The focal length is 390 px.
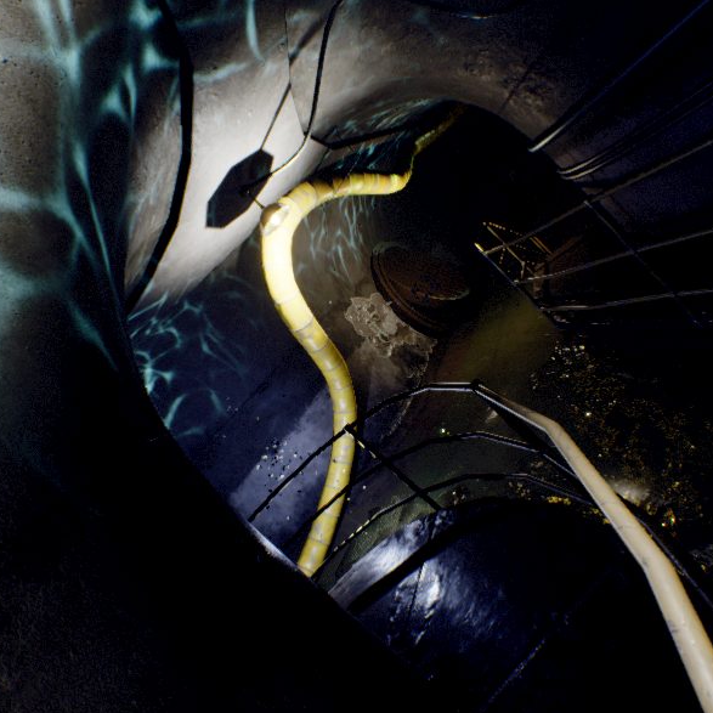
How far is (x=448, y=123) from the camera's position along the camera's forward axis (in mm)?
11438

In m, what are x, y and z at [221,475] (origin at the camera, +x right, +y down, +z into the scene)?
(-2.47, 2.20, 7.01)

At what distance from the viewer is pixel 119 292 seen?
2.44 meters

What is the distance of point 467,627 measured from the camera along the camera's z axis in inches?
98.6

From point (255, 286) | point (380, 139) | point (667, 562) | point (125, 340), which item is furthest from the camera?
point (380, 139)

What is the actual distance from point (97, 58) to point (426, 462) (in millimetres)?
6391

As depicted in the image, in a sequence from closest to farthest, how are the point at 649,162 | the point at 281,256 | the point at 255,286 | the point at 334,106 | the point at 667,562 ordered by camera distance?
the point at 667,562 → the point at 649,162 → the point at 334,106 → the point at 281,256 → the point at 255,286

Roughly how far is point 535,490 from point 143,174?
15.1 ft

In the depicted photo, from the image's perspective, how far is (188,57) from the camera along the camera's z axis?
2481 millimetres

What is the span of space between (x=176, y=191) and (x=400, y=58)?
8.61 ft

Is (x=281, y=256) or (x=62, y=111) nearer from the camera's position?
(x=62, y=111)

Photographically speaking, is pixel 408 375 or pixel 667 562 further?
pixel 408 375

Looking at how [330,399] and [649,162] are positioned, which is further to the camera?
[330,399]

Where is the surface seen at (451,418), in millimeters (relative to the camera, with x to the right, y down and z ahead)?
(1786, 1194, 7317)

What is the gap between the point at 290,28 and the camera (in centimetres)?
321

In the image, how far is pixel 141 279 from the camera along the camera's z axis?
4.23 m

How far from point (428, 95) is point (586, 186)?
230 cm

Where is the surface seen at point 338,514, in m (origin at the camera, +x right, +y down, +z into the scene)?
(-0.33, 2.83, 6.83)

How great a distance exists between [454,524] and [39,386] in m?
3.18

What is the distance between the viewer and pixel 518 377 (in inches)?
269

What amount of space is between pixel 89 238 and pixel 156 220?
1.77 meters

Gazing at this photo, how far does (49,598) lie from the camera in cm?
111

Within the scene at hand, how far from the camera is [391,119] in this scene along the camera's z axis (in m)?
7.44
